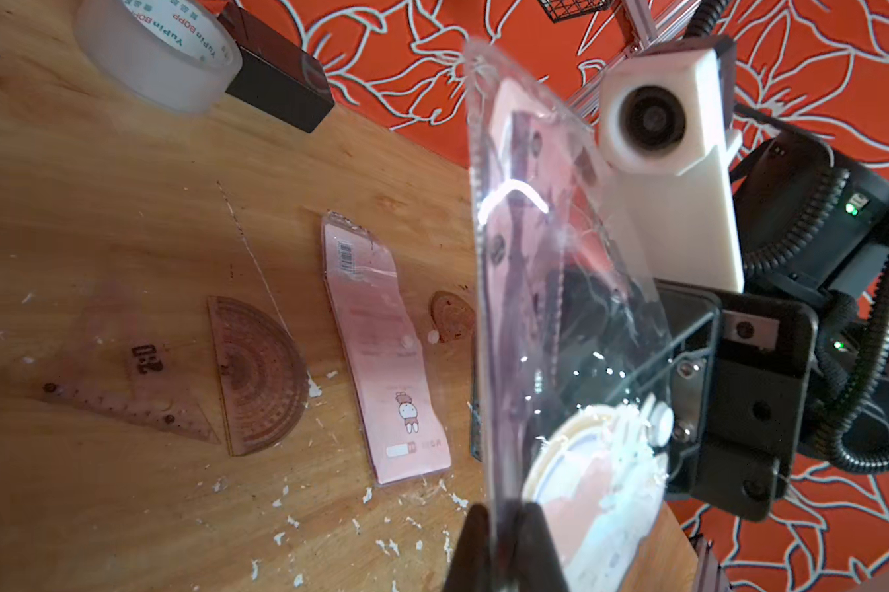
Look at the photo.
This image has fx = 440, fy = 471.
Q1. gripper pushed 20 in where it points... still short of the pink ruler set pouch at (406, 437)?
1. No
2. Yes
A1. 1

Q2. Tool tip moves 4.7 in along its heading. Still short of the tape roll at (146, 32) afterwards?
1. No
2. Yes
A2. 2

Q3. Does the pink ruler set pouch at (406, 437) lie on the left-hand or right-hand side of the gripper?
1. right
2. left
A3. 2

Q4. Before grasping the tape roll at (146, 32), should you move the gripper right?
1. No
2. Yes
A4. 1

Q5. In its own camera frame, must the tool tip rise or drop to point straight at the tape roll at (146, 32)?
1. up
2. down
A5. 1

